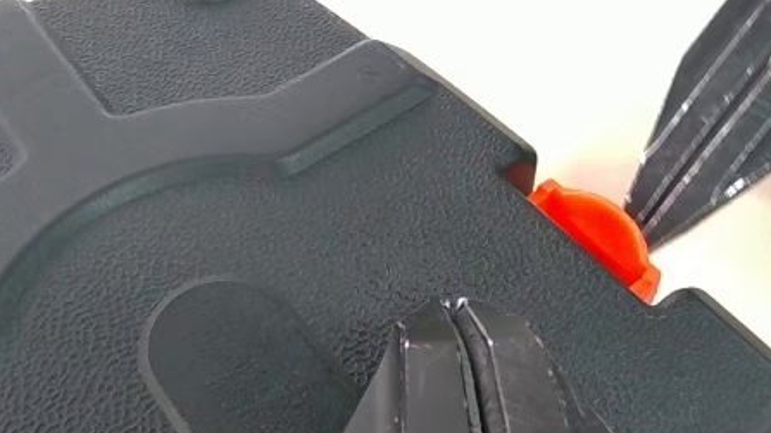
- The length of the small orange latch near column 589, row 218 is what?
A. 4 cm
B. 3 cm
- B
- What is the distance between the camera and the small orange latch near column 589, row 218?
A. 19 cm
B. 40 cm
C. 28 cm
D. 13 cm
- D
